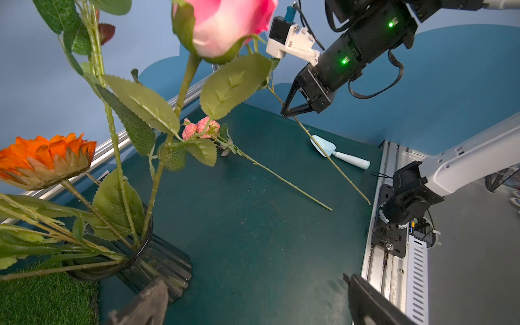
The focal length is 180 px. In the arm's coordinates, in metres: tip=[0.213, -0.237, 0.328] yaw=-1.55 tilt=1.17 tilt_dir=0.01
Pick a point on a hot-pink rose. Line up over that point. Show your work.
Hot-pink rose: pixel (225, 25)
Going straight down, the gripper lands at: (252, 323)
Gap right in the image ≈ -0.017 m
Gap up in the image ≈ 0.081 m
Image right, in the arm's axes = (cos(yaw), sin(yaw)) = (cos(-1.55), sin(-1.55)) = (0.021, -1.000)
Image up, in the arm's axes = (-sin(yaw), cos(yaw)) = (1.000, 0.021)
Move = gap right × image right + gap up × image up = -0.017 × (0.021, -1.000) + 0.081 × (1.000, 0.021) = (0.081, 0.019) m
Target = tip + move = (0.213, -0.237) + (0.081, 0.019) = (0.294, -0.218) m
Length of the move = √(0.081² + 0.019²) = 0.083 m
Lined up already (within 0.02 m)? 0.083 ≥ 0.02, so no
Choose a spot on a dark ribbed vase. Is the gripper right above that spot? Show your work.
Dark ribbed vase: pixel (157, 261)
Going straight down, the gripper lands at: (252, 323)
Gap right in the image ≈ -0.145 m
Gap up in the image ≈ 0.062 m
Image right, in the arm's axes = (cos(yaw), sin(yaw)) = (cos(-1.55), sin(-1.55)) = (0.021, -1.000)
Image up, in the arm's axes = (-sin(yaw), cos(yaw)) = (1.000, 0.021)
Move = gap right × image right + gap up × image up = -0.145 × (0.021, -1.000) + 0.062 × (1.000, 0.021) = (0.059, 0.146) m
Target = tip + move = (0.213, -0.237) + (0.059, 0.146) = (0.272, -0.091) m
Length of the move = √(0.059² + 0.146²) = 0.157 m
Lined up (within 0.02 m)? 0.157 ≥ 0.02, so no
